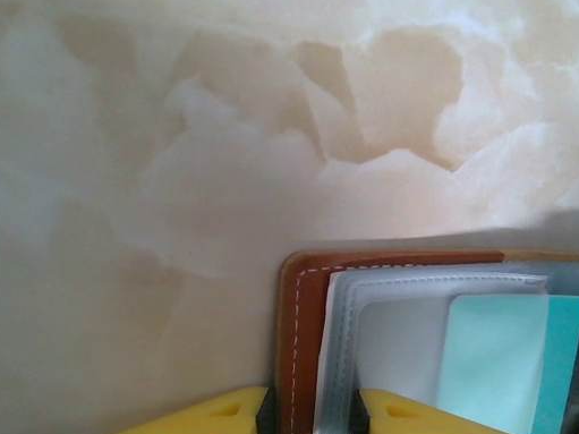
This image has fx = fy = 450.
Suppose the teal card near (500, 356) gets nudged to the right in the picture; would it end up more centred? No.
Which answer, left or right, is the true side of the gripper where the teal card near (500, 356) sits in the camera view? Right.
